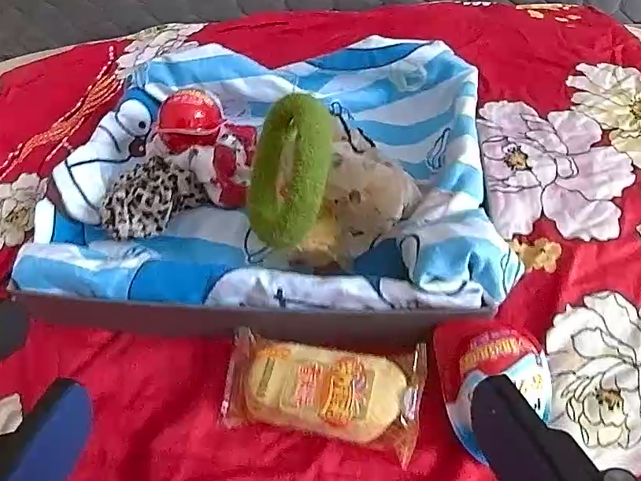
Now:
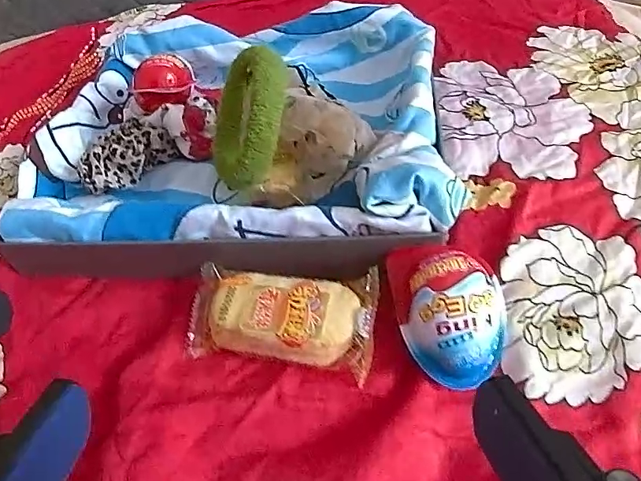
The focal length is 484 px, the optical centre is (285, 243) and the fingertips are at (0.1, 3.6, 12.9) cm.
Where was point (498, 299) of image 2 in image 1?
[546, 377]
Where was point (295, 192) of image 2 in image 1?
[334, 252]
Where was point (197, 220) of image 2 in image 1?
[232, 284]
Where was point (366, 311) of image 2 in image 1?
[412, 391]
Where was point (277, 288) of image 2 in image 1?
[319, 363]
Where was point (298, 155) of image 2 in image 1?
[339, 212]
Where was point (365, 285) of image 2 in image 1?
[412, 363]
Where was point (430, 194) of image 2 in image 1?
[484, 270]
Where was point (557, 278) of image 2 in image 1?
[600, 350]
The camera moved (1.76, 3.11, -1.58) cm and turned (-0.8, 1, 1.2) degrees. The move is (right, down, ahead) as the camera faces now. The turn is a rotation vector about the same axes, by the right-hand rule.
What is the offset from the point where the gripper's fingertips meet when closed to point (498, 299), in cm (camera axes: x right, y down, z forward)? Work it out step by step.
Same point in image 1: (546, 377)
Lens distortion: too large to triangulate
Depth ~ 21.1 cm
Right of the camera ~ 10.0 cm
Down from the camera ~ 2.6 cm
Offset = (right, down, depth) - fingertips = (10.0, 2.6, 21.1) - (0.1, 3.6, 12.9) = (9.9, -1.0, 8.2) cm
Between the fingers? no
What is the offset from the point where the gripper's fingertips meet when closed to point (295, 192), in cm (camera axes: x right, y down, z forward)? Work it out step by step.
Same point in image 1: (334, 252)
Lens distortion: small
Corrected for the turn = (334, 252) rotated by (0.8, -1, -1.2) degrees = (326, 244)
Shift in y = 244 - 192 = 52 px
Pixels from centre = 244 - 243 = 1 px
Depth = (focal length * move down - pixels from centre * move ahead) / shift = (484 * 3.11 - 1 * (-1.58)) / 52 = (1505.24 - (-1.58)) / 52 = 1506.82 / 52 = 29.0 cm
Right of the camera = (x - centre x) * depth / focal length = (295 - 285) * 29.0 / 484 = 0.6 cm
Down from the camera = (y - centre y) * depth / focal length = (192 - 243) * 29.0 / 484 = -3.1 cm
Offset = (right, down, depth) - fingertips = (0.6, -3.1, 29.0) - (0.1, 3.6, 12.9) = (0.5, -6.7, 16.1) cm
Between the fingers? no
